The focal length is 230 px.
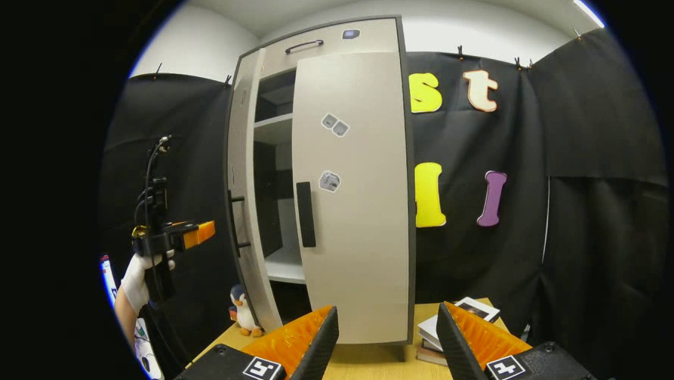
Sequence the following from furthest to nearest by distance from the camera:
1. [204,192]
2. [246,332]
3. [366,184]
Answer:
[204,192] → [246,332] → [366,184]

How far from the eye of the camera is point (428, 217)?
94.3 cm

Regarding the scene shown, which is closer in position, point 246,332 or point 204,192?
point 246,332

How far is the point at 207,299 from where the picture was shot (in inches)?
38.21

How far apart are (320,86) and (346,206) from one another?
1.077 ft

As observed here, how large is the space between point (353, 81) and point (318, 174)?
0.258 meters

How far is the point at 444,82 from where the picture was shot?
0.928 metres

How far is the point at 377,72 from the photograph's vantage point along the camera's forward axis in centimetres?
45.4

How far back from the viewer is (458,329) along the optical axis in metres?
0.084

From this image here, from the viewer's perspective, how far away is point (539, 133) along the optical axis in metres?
0.746

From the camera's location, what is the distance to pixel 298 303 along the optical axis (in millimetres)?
687

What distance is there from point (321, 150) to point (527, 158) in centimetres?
96.9

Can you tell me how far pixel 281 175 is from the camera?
2.663 feet

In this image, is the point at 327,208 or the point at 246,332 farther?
the point at 246,332

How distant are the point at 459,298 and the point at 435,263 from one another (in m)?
0.266

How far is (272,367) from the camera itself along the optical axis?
59mm

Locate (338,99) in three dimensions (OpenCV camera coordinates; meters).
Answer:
(-0.007, -0.233, 0.472)

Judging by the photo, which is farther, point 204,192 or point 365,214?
point 204,192

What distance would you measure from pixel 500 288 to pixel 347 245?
932 millimetres

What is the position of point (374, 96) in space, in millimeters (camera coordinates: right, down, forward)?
(69, -238, 455)

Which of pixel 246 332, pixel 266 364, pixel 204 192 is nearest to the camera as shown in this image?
pixel 266 364

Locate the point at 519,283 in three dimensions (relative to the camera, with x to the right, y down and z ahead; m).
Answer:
(0.904, 0.497, 0.768)

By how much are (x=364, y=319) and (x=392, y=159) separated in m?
0.427
